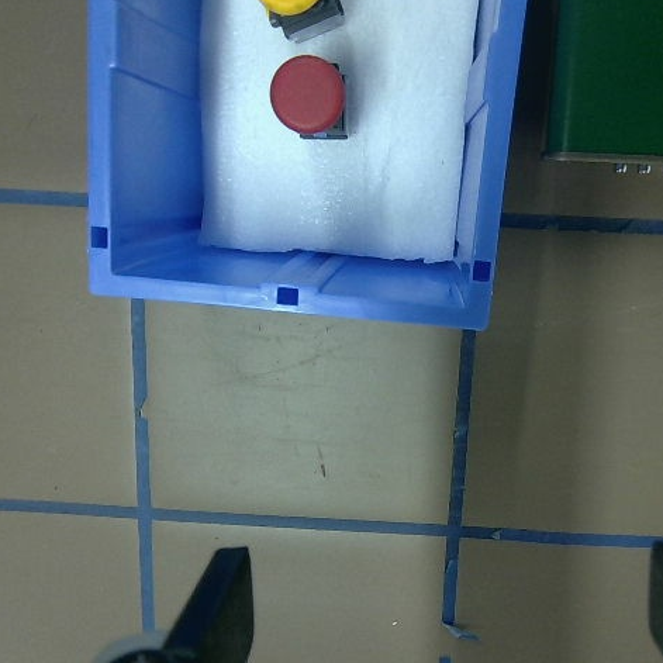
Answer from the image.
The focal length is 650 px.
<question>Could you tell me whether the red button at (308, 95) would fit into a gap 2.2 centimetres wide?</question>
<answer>no</answer>
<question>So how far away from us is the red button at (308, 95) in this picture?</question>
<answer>0.332 metres</answer>
